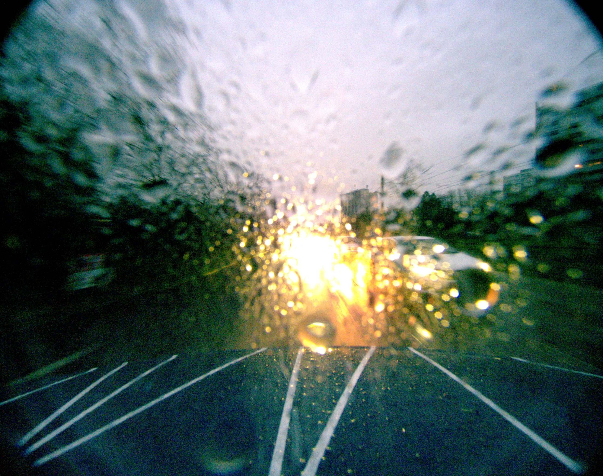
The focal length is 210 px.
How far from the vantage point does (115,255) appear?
10.1 meters

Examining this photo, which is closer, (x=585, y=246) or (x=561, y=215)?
(x=585, y=246)

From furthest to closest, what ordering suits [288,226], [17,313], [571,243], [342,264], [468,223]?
[288,226] > [468,223] > [571,243] > [342,264] > [17,313]

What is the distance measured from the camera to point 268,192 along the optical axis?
28761mm

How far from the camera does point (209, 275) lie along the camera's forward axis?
9992mm

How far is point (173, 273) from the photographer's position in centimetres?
1001

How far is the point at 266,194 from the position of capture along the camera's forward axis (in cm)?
2846

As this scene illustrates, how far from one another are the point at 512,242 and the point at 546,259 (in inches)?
1146

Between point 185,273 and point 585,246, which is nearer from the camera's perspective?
point 185,273

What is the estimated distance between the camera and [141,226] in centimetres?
1350

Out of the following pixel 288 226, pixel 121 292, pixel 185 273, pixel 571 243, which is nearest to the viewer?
pixel 121 292

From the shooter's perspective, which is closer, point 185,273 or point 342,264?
point 185,273

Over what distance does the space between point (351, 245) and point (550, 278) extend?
9.93 m

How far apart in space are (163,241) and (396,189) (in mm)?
18371

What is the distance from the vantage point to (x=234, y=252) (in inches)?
832

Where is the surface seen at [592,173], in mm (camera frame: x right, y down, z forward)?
(78348, -18076, 57237)

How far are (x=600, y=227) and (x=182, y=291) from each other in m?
52.7

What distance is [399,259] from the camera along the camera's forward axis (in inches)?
244

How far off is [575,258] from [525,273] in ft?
34.5

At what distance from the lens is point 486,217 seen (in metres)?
44.8

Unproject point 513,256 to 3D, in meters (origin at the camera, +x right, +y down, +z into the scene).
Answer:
(14.51, 1.10, 14.54)

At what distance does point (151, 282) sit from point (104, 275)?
8.43 feet

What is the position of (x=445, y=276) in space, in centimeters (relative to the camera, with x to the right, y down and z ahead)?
(359, 92, 532)
